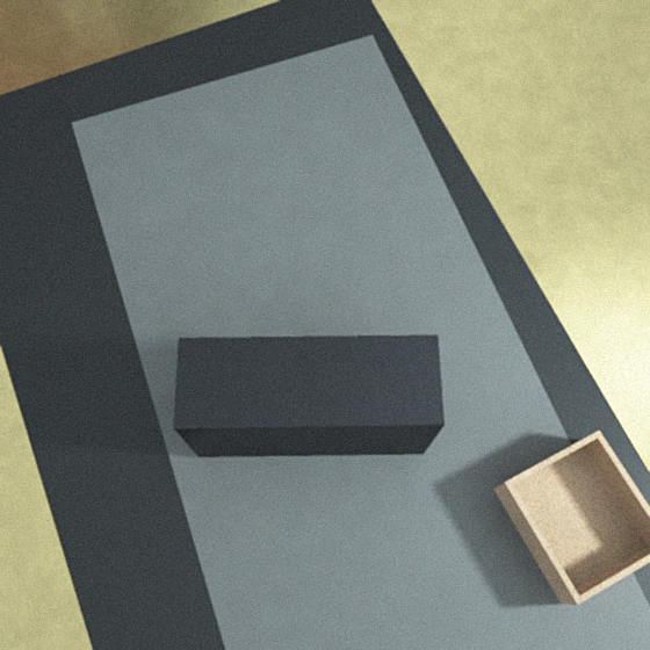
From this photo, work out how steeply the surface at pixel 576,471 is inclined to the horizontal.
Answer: 0°
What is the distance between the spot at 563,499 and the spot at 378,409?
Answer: 21.4 centimeters
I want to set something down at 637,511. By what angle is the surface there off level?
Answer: 89°
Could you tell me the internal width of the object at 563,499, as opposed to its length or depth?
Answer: 8.6 centimeters
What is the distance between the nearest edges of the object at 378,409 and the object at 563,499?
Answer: 6.9 centimeters
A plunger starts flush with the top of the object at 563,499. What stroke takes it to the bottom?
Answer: 3.7 centimeters
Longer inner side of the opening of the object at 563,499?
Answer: 9.8 centimeters
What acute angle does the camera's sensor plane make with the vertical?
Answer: 70°
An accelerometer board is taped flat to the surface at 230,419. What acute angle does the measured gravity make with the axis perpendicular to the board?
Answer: 0°
